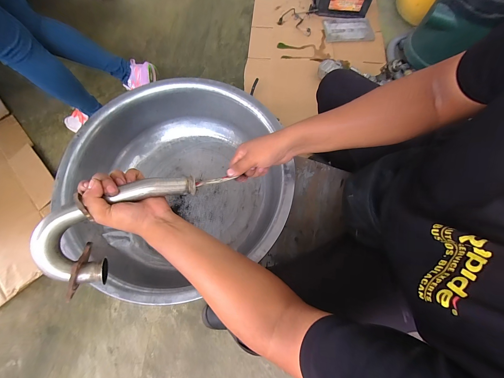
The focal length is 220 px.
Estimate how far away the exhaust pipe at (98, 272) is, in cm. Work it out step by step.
Opposite edges: (29, 251), (195, 190)
Actual span ≈ 26.5 cm
Span in pixels = √((195 - 29)² + (251 - 190)²) = 177 px
Depth = focal length × actual span / span in pixels = 220 × 26.5 / 177 = 32.9 cm
